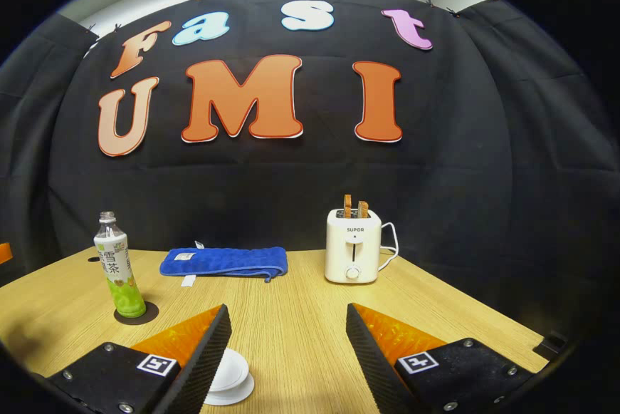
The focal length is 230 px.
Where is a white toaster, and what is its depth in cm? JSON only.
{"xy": [352, 246], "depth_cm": 54.4}
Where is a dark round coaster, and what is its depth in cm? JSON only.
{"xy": [151, 311], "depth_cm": 38.8}
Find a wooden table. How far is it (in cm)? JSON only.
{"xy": [297, 345], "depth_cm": 32.3}
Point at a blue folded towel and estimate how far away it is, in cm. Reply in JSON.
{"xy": [223, 259], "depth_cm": 67.4}
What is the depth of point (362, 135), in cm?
78.8
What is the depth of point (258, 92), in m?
0.727
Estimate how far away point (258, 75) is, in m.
0.710
